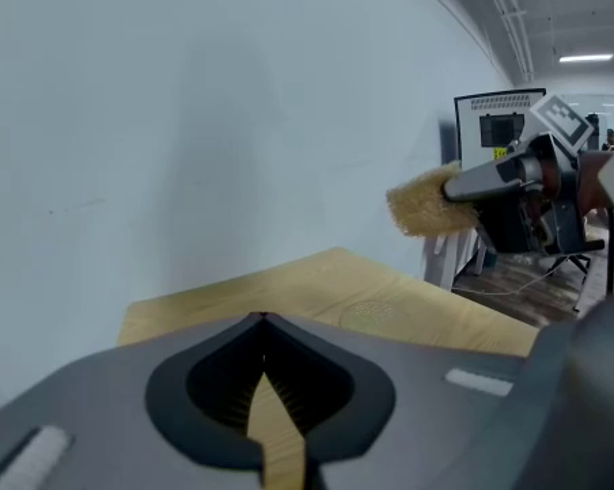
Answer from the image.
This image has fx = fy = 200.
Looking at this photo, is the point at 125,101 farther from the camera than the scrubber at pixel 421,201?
Yes
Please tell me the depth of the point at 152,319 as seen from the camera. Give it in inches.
Somewhere near 12.9 in.
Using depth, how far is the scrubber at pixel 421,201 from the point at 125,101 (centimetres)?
Approximately 51.8 cm.
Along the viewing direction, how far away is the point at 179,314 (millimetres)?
Estimated at 353 mm.
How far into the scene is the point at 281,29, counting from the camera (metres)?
It's roughly 0.355 m from the lens.
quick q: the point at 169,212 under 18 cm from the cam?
No
